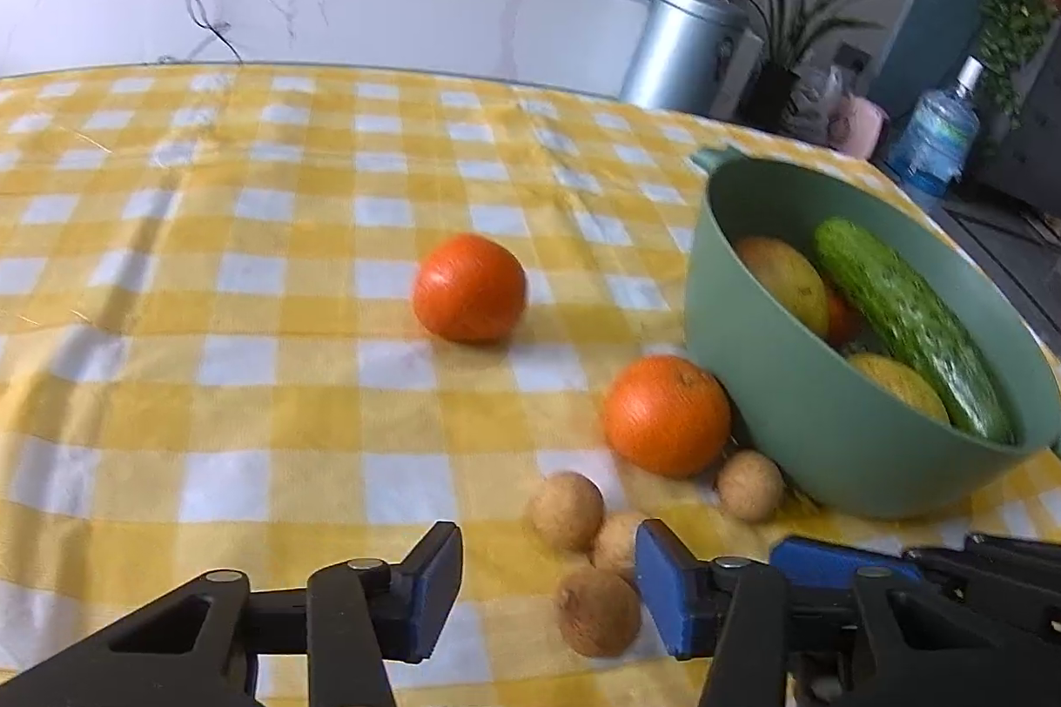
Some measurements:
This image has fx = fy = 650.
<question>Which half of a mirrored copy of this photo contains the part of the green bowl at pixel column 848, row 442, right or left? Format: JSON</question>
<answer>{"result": "left"}</answer>
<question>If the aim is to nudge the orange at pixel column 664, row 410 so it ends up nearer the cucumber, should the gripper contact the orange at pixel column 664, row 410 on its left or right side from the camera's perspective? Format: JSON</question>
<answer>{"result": "left"}</answer>
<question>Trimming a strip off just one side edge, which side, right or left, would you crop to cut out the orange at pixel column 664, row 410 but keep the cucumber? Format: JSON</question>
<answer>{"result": "left"}</answer>
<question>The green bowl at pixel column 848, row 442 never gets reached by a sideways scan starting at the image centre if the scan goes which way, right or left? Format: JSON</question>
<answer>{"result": "left"}</answer>
